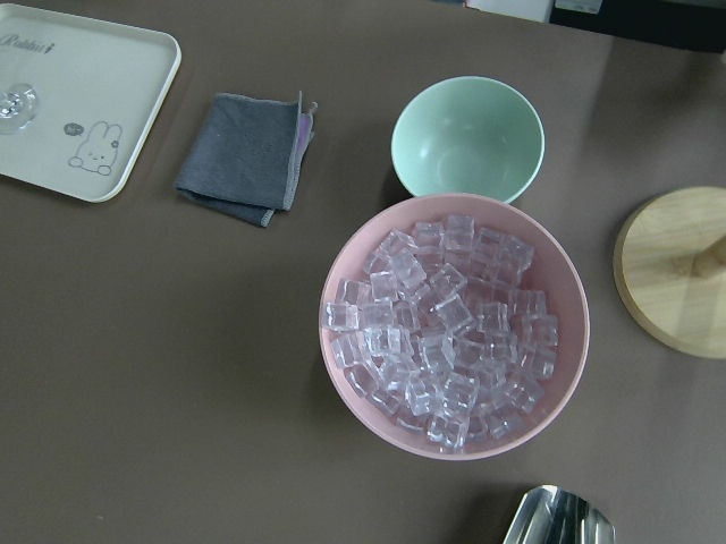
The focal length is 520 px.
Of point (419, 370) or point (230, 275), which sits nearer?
point (419, 370)

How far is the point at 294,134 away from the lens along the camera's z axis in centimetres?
55.2

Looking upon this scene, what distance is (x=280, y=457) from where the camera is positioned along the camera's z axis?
478mm

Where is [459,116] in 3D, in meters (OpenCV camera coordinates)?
(0.093, -0.150, 0.509)

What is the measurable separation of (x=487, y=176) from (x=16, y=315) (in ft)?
1.703

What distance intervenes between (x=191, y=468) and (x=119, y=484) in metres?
0.074

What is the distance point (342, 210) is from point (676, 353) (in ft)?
1.080

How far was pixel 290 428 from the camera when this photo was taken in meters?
0.483

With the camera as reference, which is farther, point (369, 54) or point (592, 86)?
point (369, 54)

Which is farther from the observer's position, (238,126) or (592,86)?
(238,126)

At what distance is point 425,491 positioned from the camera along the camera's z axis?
44.8cm

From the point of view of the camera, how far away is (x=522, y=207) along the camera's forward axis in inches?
19.75

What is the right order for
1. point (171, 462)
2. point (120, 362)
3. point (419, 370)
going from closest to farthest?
point (419, 370), point (171, 462), point (120, 362)

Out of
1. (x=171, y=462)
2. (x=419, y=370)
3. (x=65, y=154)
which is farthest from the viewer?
(x=65, y=154)

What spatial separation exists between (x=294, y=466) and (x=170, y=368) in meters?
0.158

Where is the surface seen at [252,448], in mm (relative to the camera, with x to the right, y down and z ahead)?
(-103, 164, 484)

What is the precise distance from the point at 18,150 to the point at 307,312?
0.422 meters

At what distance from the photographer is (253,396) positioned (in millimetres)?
497

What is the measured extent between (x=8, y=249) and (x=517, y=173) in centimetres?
55.9

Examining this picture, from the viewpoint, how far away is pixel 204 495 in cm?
48.0

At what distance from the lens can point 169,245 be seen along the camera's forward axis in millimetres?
557

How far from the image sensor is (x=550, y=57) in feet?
1.769

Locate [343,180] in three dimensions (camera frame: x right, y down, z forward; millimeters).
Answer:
(-22, -93, 543)
